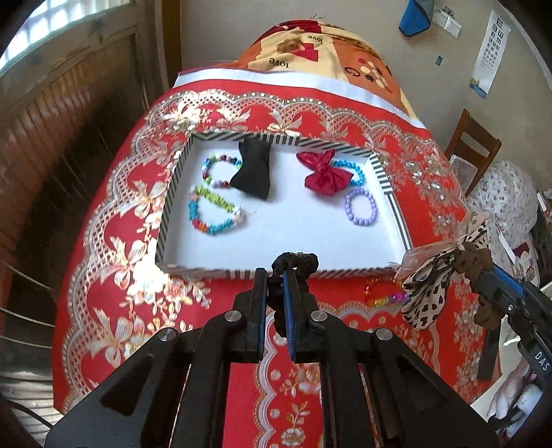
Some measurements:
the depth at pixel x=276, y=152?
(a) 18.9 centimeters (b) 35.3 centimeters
(b) 35.3 centimeters
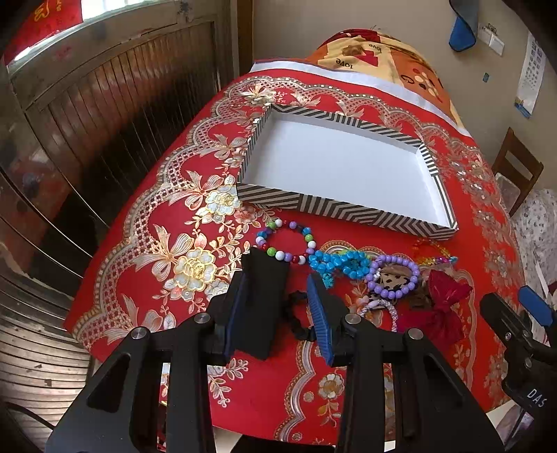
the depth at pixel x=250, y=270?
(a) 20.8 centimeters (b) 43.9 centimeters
(a) 20.8 centimeters
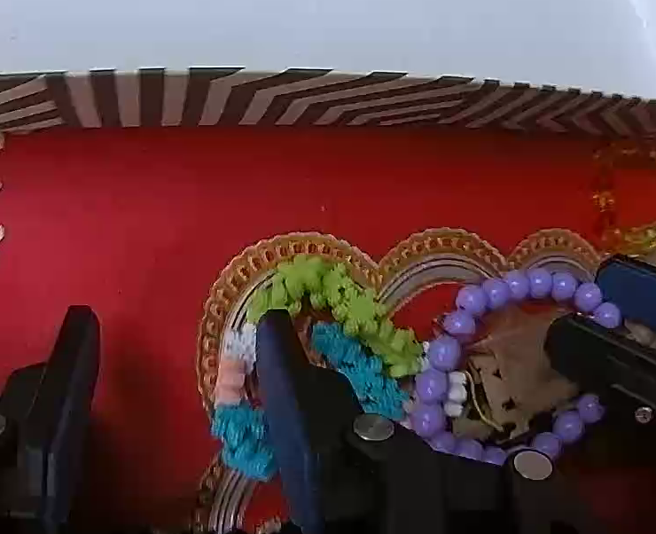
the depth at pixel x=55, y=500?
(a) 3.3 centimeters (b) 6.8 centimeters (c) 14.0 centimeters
(b) 6.8 centimeters
